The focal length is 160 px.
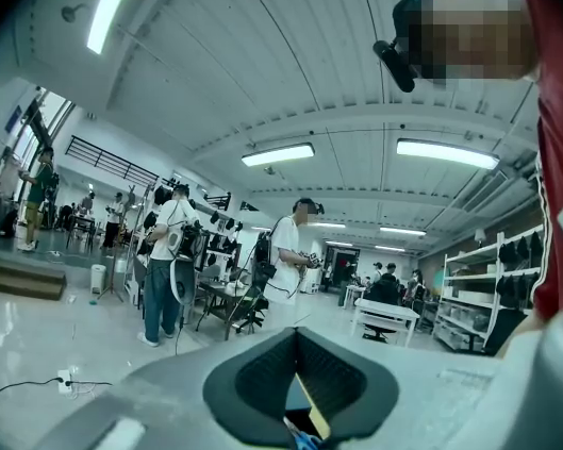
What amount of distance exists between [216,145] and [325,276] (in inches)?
169.58

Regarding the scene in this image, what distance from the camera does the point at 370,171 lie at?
2384mm

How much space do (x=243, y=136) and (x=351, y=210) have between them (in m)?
2.881

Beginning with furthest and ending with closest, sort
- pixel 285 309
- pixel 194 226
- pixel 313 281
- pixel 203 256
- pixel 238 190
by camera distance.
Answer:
pixel 313 281 > pixel 238 190 > pixel 203 256 > pixel 194 226 > pixel 285 309

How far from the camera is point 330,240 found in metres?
4.296

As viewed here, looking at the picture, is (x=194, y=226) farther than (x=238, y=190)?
No

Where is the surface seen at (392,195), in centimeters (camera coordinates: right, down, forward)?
(204.0, -59.7, 261.2)

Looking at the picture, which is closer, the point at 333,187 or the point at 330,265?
the point at 333,187

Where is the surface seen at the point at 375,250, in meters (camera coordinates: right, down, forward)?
(2.695, 0.695, 4.147)

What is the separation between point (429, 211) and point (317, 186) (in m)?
2.504

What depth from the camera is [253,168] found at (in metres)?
3.178

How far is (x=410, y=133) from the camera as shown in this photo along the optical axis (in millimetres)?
1459

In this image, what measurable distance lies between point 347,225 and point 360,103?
2929 millimetres

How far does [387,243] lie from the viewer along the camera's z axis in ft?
12.466

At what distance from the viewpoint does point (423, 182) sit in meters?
2.090

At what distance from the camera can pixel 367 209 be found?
3451mm

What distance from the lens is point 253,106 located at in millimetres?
1776

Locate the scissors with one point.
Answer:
(309, 449)
